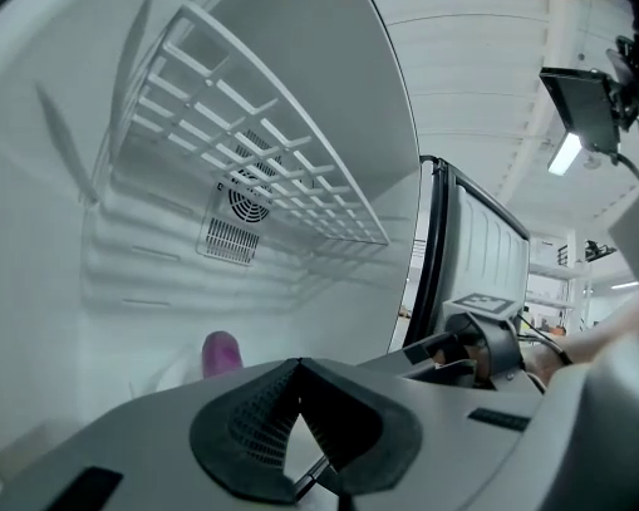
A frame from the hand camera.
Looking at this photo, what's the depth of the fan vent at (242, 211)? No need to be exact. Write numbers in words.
Ten inches
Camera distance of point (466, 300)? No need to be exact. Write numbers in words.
Seven inches
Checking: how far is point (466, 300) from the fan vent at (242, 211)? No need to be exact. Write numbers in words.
Twelve inches
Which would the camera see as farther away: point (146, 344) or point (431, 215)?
Point (431, 215)
